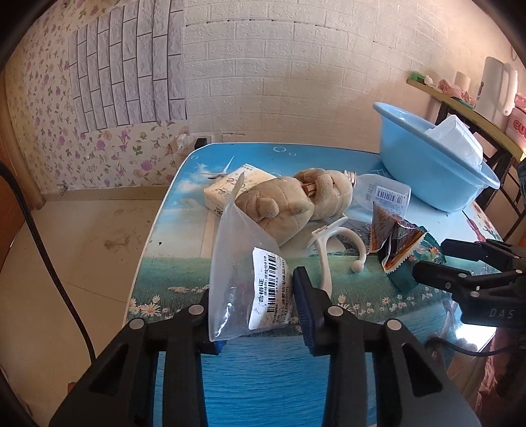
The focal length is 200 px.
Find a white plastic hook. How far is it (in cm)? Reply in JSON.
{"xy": [320, 236], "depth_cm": 15.1}
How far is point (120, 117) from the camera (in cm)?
65.1
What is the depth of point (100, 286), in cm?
62.5
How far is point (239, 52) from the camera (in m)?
0.520
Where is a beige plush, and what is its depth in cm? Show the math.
Location: (278, 203)
Edge pixels: (257, 183), (303, 226)
Size in pixels = sqrt((303 - 257)^2 + (226 - 183)^2) = 63 px
Real size ≈ 4.6 cm
Depth = focal length * real size / size in pixels = 200 * 4.6 / 63 = 14.6 cm
